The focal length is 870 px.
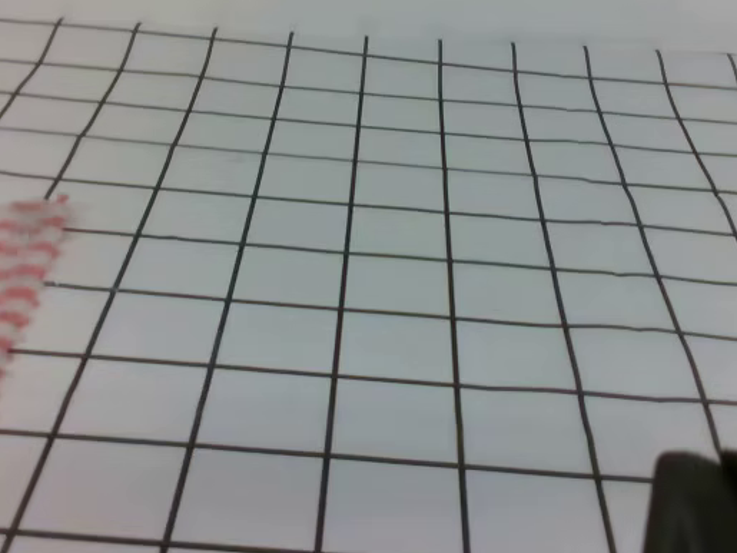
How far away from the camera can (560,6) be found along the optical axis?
21.60 inches

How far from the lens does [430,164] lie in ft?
1.506

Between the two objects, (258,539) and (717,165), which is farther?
(717,165)

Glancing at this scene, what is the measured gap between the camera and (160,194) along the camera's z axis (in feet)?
1.376

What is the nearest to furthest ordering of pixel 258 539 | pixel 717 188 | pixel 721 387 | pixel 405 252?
1. pixel 258 539
2. pixel 721 387
3. pixel 405 252
4. pixel 717 188

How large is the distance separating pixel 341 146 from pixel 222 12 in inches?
5.68

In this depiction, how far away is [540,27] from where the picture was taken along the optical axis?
55.8 centimetres

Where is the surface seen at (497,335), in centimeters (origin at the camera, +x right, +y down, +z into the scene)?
(5.4, 2.5, 36.3)

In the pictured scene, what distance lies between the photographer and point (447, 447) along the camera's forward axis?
315mm

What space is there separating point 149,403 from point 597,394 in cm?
17.1

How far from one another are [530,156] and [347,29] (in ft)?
0.519

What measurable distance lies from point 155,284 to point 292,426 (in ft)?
0.320

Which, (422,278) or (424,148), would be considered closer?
(422,278)

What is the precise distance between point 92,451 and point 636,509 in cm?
18.8

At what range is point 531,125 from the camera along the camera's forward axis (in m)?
0.495

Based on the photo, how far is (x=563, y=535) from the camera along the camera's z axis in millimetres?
292

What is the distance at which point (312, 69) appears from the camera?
0.525 metres

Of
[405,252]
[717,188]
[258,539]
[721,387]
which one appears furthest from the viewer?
[717,188]

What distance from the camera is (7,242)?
1.248ft

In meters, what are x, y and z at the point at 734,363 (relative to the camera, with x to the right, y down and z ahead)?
(0.150, 0.036, 0.361)

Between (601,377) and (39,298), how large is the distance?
230 millimetres

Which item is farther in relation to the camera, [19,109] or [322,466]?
[19,109]

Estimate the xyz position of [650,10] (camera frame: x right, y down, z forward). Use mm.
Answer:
(176, -165, 552)
